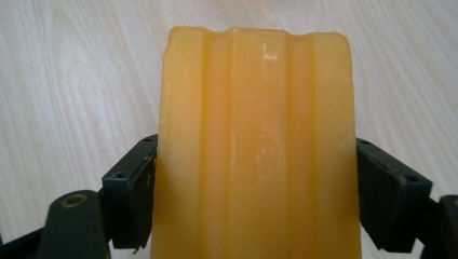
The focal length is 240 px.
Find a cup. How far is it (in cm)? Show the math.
Pixel: (257, 150)
Endpoints: (158, 142), (355, 142)
Apparent span = 355 - 158 = 197 px
Physical span: about 6.7 cm
Depth = focal length * physical span / apparent span = 240 * 6.7 / 197 = 8.2 cm
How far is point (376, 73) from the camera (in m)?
0.184
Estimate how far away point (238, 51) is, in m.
0.082
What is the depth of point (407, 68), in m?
0.188
